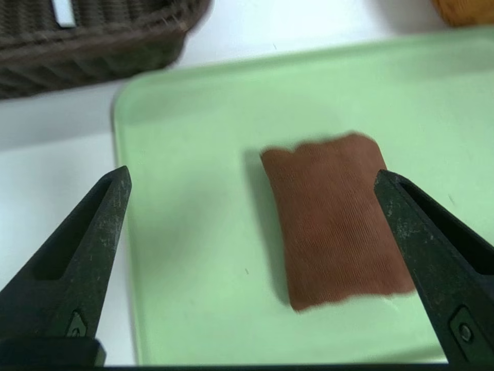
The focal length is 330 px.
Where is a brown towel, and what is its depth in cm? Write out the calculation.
Location: (343, 258)
Endpoints: (321, 143), (352, 295)
Apparent size = sqrt((352 - 321)^2 + (295 - 143)^2) = 155 px
True size: about 10.4 cm
Distance = focal length * true size / apparent size = 330 * 10.4 / 155 = 22.1 cm
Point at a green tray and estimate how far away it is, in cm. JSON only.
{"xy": [442, 93], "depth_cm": 30.1}
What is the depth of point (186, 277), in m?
0.260
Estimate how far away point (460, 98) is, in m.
0.300
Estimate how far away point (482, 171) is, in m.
0.283
